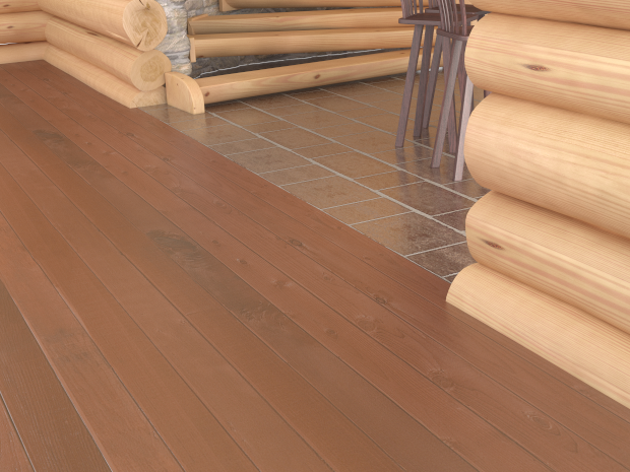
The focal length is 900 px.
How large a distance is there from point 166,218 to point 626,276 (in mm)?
2649

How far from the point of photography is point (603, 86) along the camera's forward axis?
2.95m

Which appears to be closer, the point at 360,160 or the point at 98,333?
the point at 98,333

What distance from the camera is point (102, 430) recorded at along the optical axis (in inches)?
116

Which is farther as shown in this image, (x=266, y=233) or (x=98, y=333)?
(x=266, y=233)

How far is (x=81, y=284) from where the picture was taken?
4.09 metres

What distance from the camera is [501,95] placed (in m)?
3.56

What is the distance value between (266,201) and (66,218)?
1113 mm

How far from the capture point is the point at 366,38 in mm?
8413

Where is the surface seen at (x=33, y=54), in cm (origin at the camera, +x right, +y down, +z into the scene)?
(-313, -202, 1000)

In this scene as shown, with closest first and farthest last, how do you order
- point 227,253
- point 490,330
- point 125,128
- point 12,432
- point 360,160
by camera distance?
point 12,432
point 490,330
point 227,253
point 360,160
point 125,128

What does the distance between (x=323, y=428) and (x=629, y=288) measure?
3.68 feet

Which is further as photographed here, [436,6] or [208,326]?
[436,6]

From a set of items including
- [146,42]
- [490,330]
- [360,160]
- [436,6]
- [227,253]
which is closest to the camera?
[490,330]

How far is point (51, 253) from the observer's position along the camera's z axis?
4467 mm

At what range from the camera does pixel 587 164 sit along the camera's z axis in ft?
9.99

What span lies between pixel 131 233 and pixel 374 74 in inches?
165

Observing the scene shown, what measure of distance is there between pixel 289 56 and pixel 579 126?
6.75 m

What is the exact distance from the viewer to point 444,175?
553 cm

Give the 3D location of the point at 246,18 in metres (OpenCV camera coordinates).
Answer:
(-0.64, -2.03, 8.44)

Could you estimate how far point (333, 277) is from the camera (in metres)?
4.09

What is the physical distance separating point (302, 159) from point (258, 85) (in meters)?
1.89

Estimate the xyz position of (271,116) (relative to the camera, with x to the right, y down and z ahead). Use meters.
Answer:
(-0.34, -0.95, 7.14)
